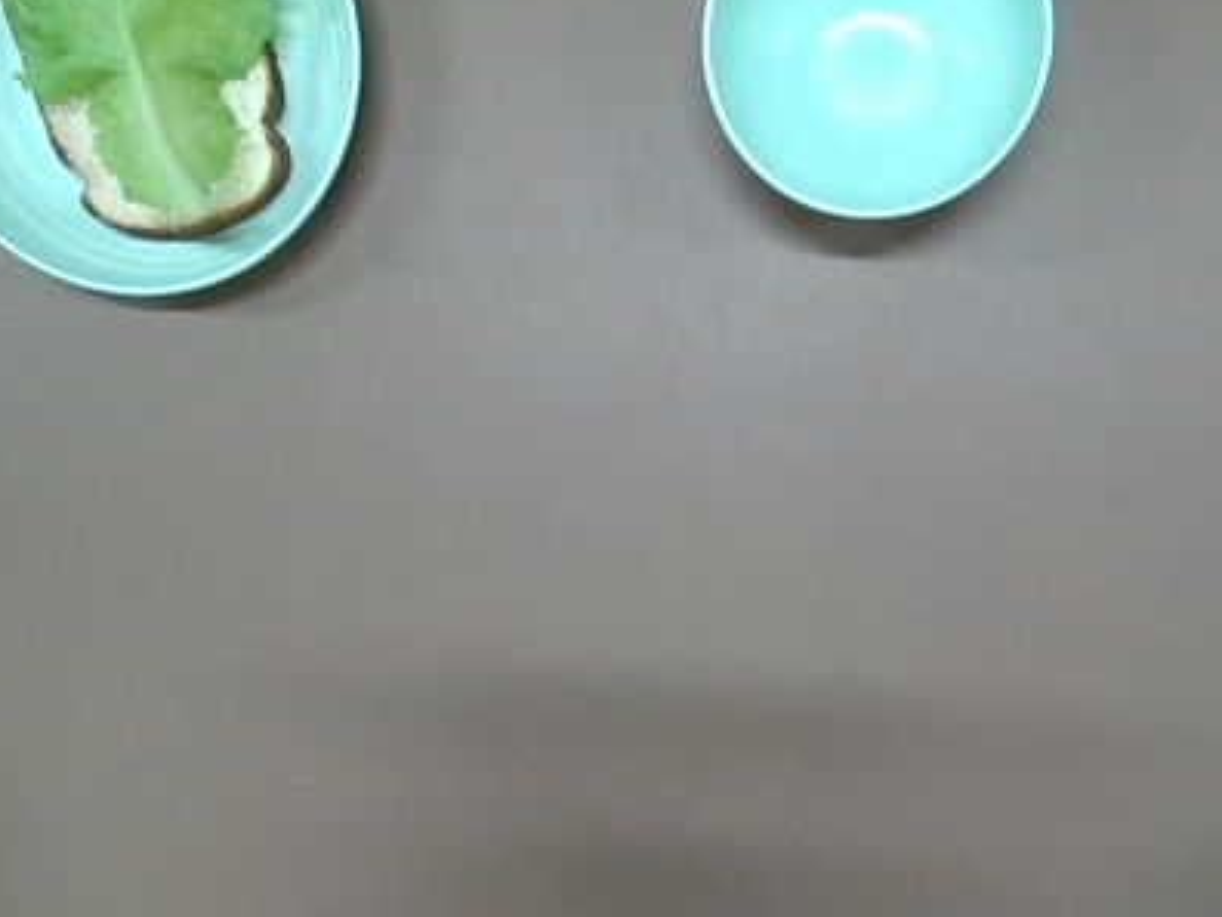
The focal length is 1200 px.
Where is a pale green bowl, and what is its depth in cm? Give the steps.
Position in the image: (877, 20)
Opposite edges: (705, 50), (1050, 50)
Apparent size = 1050 − 705 = 345 px
Physical size ≈ 13.5 cm
Distance from the camera = focal length × physical size ÷ apparent size = 1200 × 13.5 ÷ 345 = 47.0 cm
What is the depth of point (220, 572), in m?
0.558
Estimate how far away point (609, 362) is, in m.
0.535
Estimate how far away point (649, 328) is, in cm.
53.2
